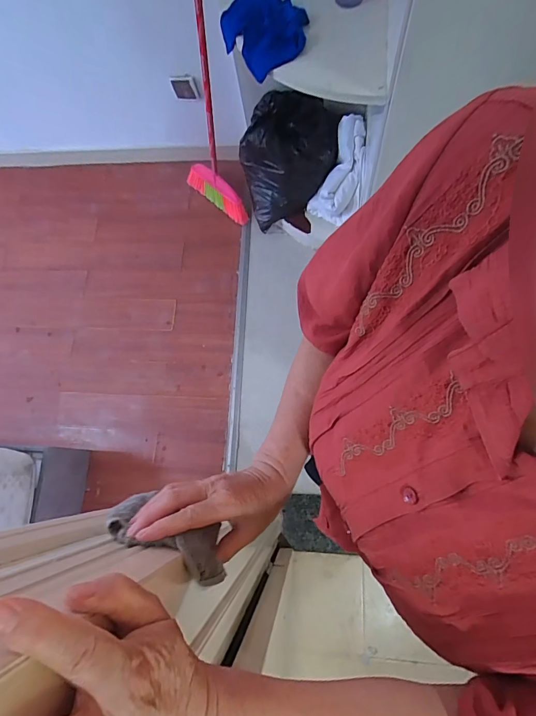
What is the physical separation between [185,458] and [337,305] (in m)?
1.156

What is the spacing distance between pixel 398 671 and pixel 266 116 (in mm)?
1658

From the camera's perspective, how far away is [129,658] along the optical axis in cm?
18.9

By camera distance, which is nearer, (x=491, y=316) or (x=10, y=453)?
(x=491, y=316)

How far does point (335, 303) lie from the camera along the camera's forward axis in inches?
13.37

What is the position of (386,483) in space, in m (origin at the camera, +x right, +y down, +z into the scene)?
(0.096, 0.101, 0.320)

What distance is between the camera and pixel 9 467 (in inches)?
42.30

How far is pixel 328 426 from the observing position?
35.9cm

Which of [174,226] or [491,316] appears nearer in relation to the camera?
[491,316]

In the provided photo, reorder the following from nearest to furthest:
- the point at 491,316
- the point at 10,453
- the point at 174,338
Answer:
the point at 491,316
the point at 10,453
the point at 174,338

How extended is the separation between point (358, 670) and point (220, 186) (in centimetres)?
172.3

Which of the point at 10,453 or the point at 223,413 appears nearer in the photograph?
the point at 10,453

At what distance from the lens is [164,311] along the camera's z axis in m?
1.516

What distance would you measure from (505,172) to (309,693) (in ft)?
1.095

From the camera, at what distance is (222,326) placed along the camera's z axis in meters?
1.506

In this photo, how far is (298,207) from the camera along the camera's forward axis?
1417 millimetres

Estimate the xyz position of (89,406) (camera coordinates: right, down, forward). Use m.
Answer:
(-0.650, 0.178, 1.444)

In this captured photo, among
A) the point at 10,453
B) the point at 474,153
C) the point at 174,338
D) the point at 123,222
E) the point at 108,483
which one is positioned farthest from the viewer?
the point at 123,222

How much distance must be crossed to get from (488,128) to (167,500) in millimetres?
371

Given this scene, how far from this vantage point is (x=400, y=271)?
26.4 cm

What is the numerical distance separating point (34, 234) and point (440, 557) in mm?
1929

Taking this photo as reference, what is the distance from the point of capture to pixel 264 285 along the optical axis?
150.7 cm

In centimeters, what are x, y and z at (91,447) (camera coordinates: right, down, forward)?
(-63.0, 31.8, 141.6)
